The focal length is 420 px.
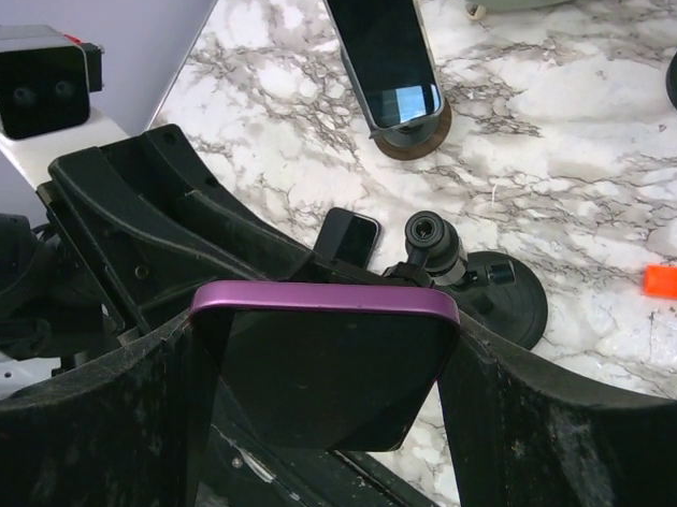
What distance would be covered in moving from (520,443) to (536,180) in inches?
15.93

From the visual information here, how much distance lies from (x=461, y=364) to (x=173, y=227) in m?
0.13

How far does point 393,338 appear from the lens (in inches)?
4.37

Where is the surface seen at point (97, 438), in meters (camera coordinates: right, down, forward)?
(-0.040, 0.031, 0.070)

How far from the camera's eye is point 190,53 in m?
0.68

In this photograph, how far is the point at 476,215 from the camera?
44.2cm

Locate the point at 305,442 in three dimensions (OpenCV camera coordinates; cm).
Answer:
(-1.4, 8.0, 17.9)

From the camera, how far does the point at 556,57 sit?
17.41 inches

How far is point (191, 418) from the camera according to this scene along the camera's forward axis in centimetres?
11.2

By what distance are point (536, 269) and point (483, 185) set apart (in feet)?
0.34

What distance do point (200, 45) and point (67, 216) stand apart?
582 millimetres

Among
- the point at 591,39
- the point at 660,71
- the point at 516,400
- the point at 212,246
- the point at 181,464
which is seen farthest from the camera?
the point at 591,39

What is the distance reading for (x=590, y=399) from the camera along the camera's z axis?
0.06 meters

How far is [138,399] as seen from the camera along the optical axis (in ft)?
0.28

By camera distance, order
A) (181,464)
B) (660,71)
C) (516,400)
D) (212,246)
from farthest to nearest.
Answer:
(660,71) > (212,246) > (181,464) > (516,400)

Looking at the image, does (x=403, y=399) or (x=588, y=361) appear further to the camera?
(x=588, y=361)

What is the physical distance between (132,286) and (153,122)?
0.57 meters

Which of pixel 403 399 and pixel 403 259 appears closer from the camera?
pixel 403 399

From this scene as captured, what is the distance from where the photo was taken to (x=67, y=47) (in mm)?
191

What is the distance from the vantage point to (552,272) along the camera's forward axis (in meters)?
0.40

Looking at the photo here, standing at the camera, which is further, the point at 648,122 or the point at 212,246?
the point at 648,122

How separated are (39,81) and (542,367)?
0.23 m

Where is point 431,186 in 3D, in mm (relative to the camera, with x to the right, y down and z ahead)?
(104, -75, 468)
